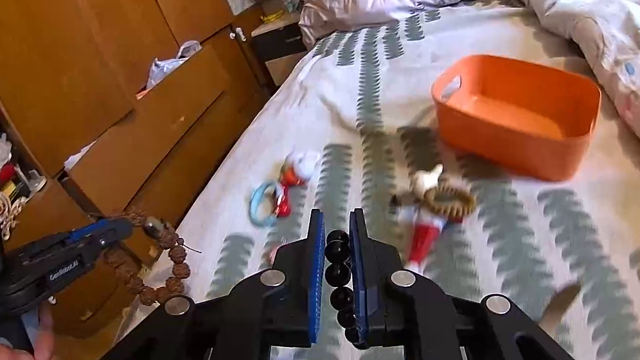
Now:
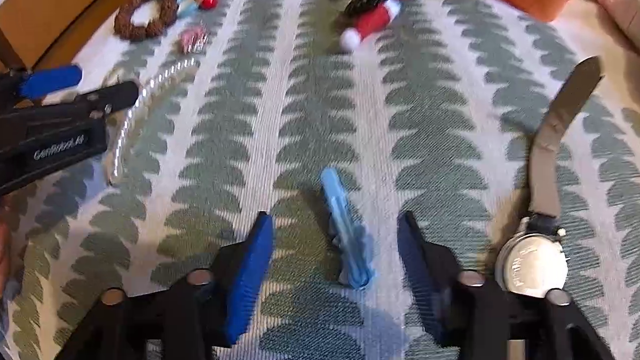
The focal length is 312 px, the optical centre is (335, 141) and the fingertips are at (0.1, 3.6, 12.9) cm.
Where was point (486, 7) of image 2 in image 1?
[511, 195]
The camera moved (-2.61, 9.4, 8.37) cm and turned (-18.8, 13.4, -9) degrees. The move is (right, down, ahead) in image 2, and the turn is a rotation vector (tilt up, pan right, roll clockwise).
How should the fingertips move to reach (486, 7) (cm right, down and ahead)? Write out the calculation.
Match in image 1: (511, 195)
Lens distortion: too large to triangulate
Depth by eye ≈ 22.6 cm
Right of the camera ≈ 12.9 cm
Down from the camera ≈ -11.4 cm
From the fingertips = (right, down, depth) - fingertips = (12.9, -11.4, 22.6) - (0.1, 3.6, 12.9) = (12.8, -15.0, 9.7) cm
Between the fingers? no
